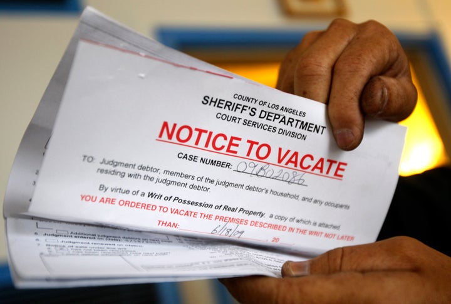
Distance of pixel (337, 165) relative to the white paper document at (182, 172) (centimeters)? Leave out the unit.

11.0

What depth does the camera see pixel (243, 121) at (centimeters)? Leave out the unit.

32.8

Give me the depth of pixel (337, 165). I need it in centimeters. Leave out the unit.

36.5

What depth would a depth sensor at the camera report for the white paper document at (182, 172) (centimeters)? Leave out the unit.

32.2

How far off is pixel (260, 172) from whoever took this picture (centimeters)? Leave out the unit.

34.2

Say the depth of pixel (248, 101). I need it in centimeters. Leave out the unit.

32.7

